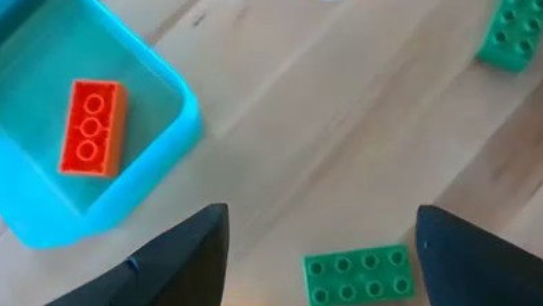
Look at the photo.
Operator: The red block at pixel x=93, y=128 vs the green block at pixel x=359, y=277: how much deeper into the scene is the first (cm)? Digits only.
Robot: 4.6
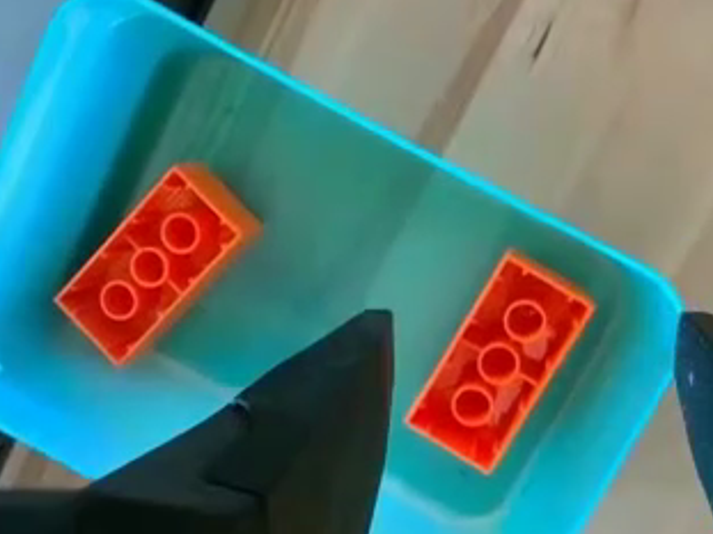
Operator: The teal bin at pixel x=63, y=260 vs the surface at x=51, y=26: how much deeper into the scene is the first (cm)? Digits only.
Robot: 6.9
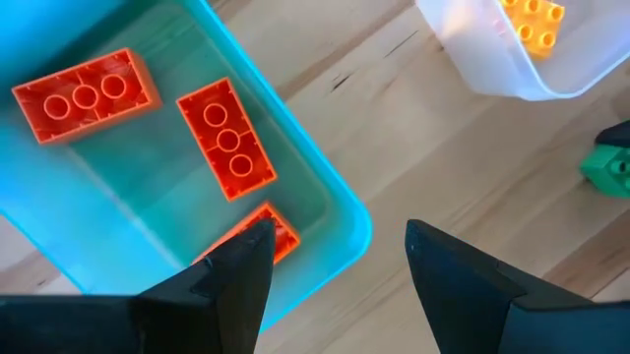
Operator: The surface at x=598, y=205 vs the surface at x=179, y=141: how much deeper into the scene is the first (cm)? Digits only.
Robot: 4.0
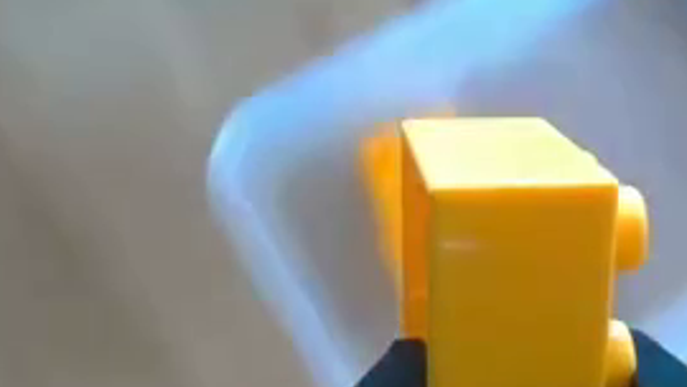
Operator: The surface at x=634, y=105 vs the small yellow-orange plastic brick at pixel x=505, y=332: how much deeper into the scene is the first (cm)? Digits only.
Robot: 21.5
